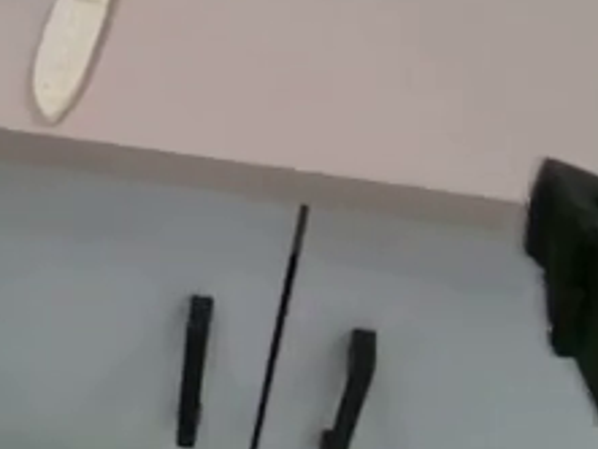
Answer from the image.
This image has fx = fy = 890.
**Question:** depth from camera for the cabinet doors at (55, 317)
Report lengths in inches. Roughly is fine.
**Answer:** roughly 18 inches

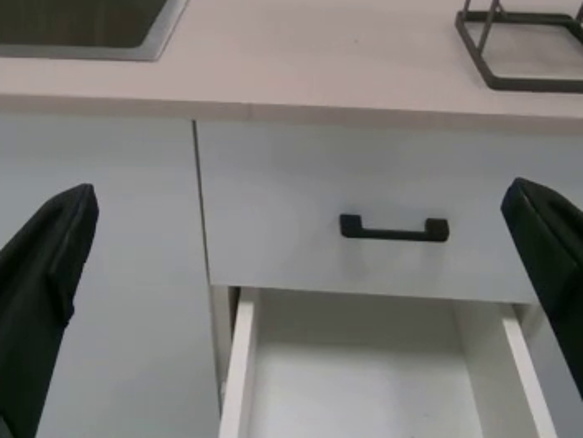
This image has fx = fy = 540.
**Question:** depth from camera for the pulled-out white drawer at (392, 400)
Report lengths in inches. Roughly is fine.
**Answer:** roughly 27 inches

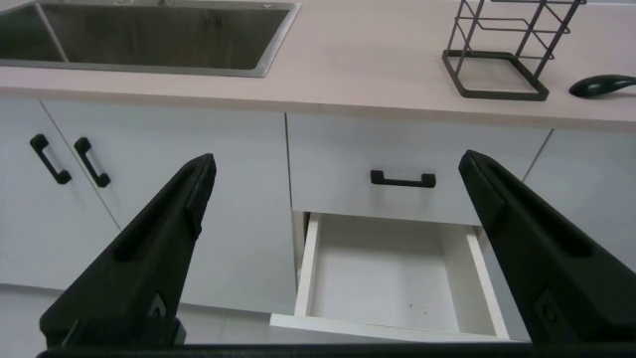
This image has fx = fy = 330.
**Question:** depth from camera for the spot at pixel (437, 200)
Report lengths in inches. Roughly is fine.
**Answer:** roughly 22 inches

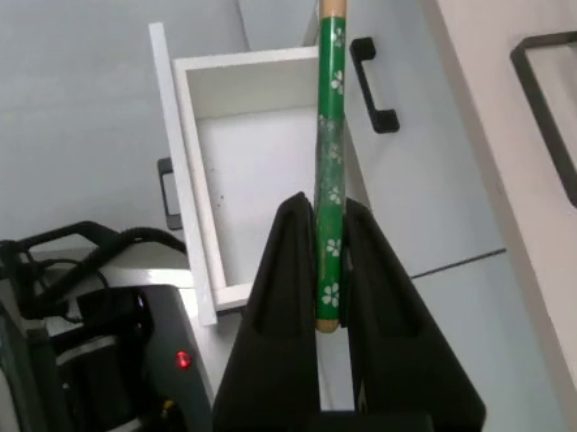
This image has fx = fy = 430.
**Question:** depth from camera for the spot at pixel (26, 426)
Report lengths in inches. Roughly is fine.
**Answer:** roughly 11 inches

